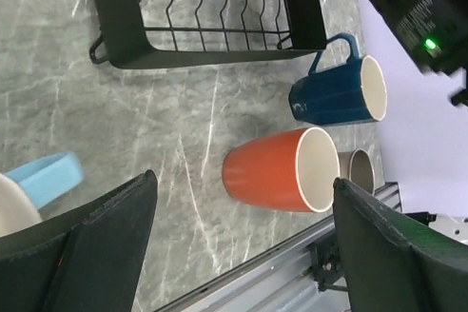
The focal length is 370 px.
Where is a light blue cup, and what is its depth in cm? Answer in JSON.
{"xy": [48, 177], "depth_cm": 16.8}
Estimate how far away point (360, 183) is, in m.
0.512
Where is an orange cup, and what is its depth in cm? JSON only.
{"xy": [286, 170], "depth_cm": 33.5}
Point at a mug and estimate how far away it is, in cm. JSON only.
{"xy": [346, 93], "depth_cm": 45.2}
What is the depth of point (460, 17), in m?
0.214
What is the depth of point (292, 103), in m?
0.516
